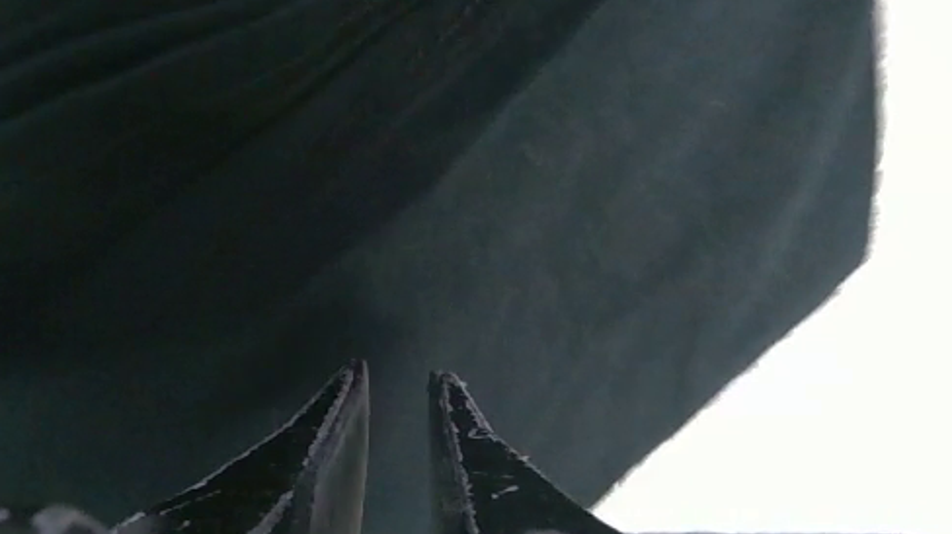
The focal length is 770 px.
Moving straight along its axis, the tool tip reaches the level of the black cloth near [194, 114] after 0.025 m.
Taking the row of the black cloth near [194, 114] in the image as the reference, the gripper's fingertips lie below it.
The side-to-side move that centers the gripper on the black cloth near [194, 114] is 0.035 m to the left.
